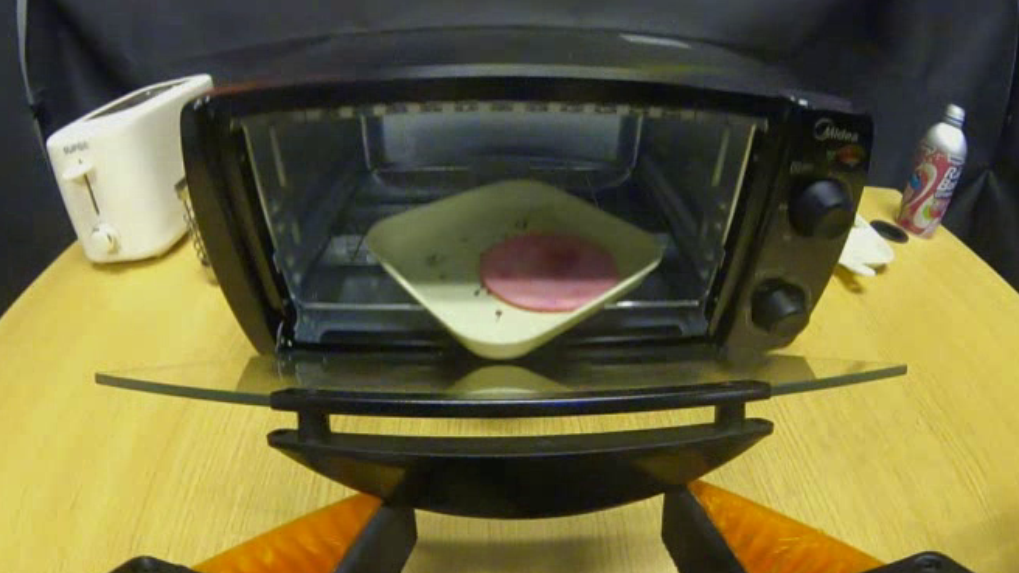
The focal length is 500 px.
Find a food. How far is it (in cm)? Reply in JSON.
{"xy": [544, 270], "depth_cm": 26.7}
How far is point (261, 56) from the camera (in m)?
0.496
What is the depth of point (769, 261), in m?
0.232
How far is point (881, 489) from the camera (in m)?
0.209
